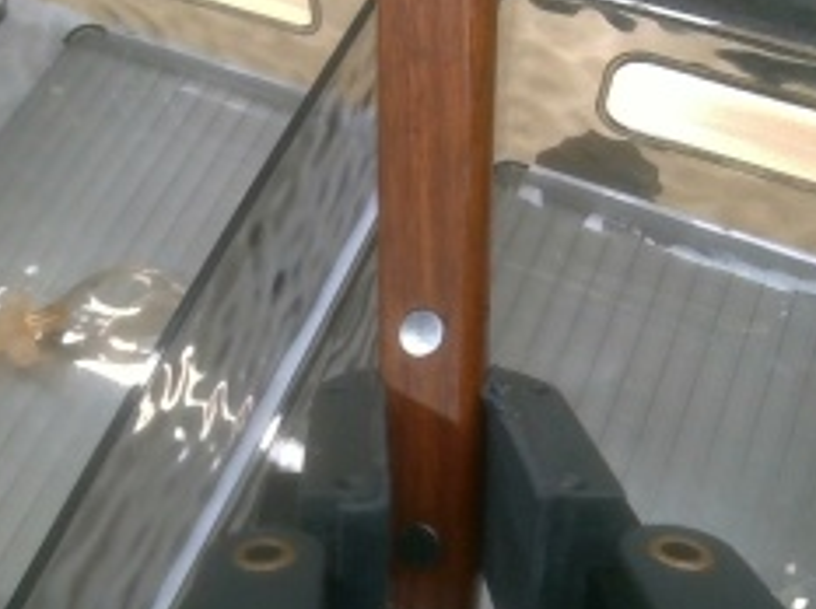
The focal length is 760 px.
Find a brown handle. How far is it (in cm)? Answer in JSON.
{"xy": [432, 530], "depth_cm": 8.7}
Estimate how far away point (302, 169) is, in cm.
20.8
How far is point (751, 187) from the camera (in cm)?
23.6
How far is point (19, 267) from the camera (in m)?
0.276
